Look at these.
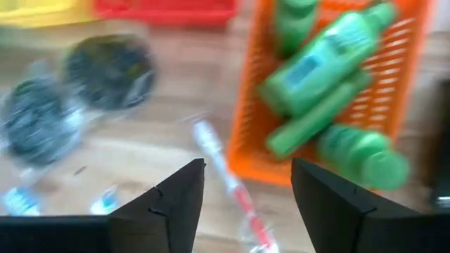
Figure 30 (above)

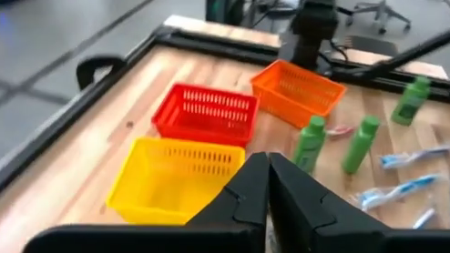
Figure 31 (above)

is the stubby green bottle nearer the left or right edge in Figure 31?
Right.

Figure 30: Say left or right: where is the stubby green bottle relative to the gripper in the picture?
Right.

